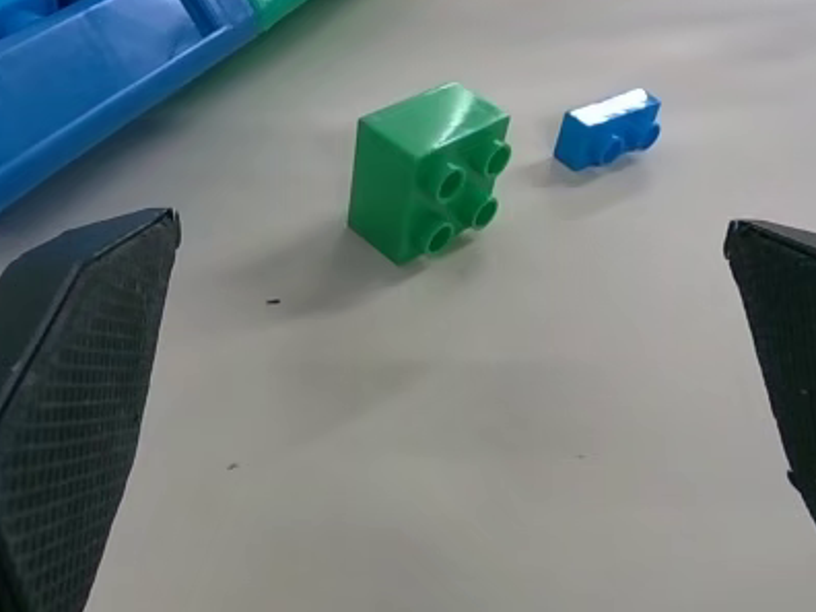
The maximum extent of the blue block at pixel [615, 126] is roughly 1.3 in.
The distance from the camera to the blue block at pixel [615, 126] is 8.8 in.
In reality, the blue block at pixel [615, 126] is 0.7 in wide.
